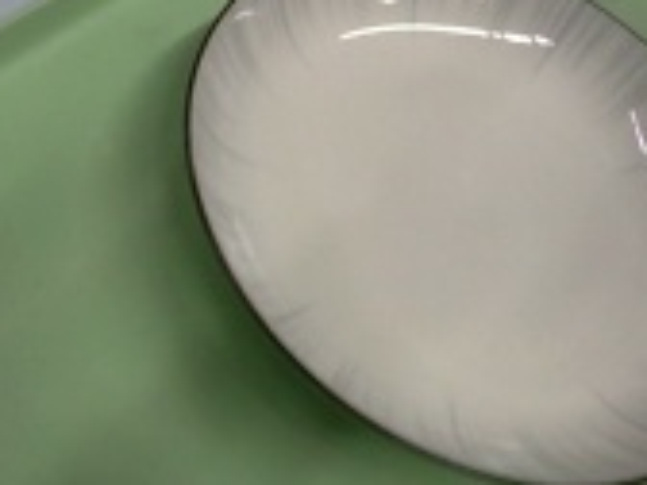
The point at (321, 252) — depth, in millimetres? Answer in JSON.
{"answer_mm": 241}
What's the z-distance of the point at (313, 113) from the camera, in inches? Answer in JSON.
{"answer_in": 10.2}
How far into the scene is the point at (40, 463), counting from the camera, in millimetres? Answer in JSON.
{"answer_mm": 196}
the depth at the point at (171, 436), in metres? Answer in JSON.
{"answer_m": 0.209}
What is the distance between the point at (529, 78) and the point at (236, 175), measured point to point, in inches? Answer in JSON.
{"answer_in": 4.8}
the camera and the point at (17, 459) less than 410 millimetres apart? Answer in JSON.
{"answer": true}
